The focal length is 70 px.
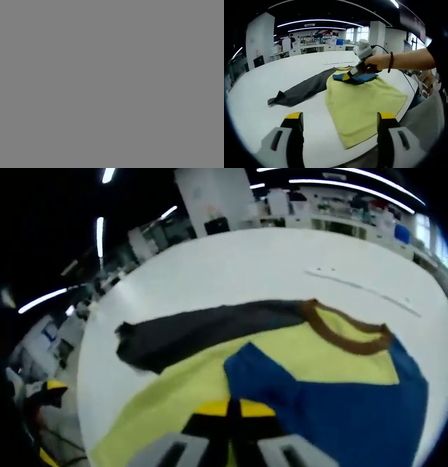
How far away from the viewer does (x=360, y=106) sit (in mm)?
235

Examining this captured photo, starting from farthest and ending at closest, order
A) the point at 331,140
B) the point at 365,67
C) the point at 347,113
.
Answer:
the point at 365,67
the point at 347,113
the point at 331,140

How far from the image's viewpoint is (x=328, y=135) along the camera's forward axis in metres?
0.15

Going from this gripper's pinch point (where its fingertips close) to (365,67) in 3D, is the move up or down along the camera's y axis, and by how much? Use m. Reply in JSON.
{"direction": "up", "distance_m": 0.107}

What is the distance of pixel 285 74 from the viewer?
411 mm

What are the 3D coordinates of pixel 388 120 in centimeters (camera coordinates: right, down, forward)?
(6.6, 5.2, 7.2)

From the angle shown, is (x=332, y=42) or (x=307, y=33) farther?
(x=307, y=33)

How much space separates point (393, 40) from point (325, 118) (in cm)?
563.1

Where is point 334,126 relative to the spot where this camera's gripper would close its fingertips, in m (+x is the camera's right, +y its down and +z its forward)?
(-0.010, 0.068, 0.049)

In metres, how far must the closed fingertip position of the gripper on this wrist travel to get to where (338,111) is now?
0.10

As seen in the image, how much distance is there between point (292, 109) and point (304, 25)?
22.910ft

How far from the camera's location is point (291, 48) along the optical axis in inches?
74.38

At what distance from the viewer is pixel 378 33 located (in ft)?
10.61

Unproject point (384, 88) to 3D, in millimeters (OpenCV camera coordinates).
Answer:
(229, 34, 324)

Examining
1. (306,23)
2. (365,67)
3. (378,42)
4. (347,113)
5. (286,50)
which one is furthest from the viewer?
(306,23)

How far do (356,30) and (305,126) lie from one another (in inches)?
293.36

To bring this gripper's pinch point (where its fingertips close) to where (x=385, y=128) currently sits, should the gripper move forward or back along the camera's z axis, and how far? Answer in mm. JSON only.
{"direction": "back", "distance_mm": 65}

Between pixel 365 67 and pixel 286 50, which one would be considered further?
pixel 286 50

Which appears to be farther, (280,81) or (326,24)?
(326,24)

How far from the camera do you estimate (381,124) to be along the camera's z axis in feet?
0.24

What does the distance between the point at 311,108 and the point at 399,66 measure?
335 millimetres

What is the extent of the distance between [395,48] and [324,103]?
540.3cm

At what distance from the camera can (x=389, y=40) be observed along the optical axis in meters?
3.63

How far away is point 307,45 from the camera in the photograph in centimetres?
237.9

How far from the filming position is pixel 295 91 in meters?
0.27

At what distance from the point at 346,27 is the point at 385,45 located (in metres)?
4.27

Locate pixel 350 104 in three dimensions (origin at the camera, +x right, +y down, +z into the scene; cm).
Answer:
(3.8, 7.6, 24.4)
